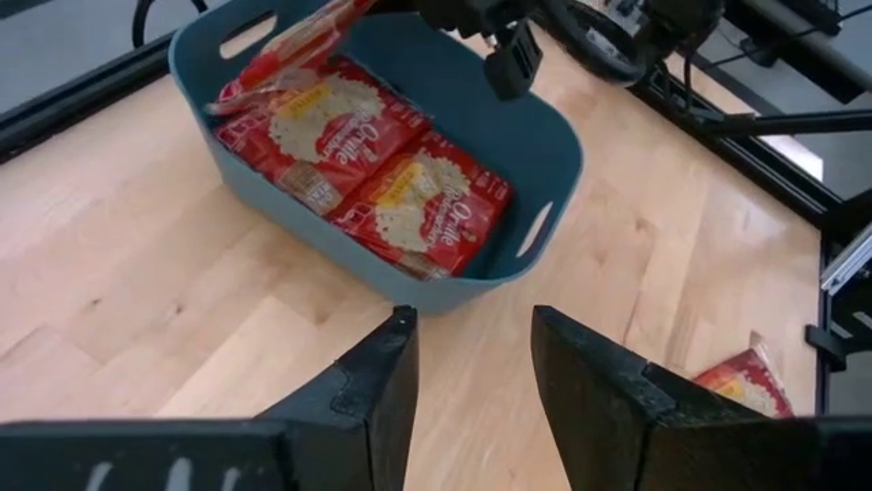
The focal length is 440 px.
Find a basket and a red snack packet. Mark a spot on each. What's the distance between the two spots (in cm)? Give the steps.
Basket: at (515, 134), depth ≈ 37.9 cm
Red snack packet: at (423, 212), depth ≈ 35.1 cm
Gap across the image ≈ 10.5 cm
Depth gap = 37.9 - 35.1 = 2.8 cm
Total distance = √(gap across the image² + depth gap²) = √(10.5² + 2.8²) = 10.9 cm
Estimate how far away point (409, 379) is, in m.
0.09
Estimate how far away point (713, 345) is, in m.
0.46
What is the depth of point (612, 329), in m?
0.43
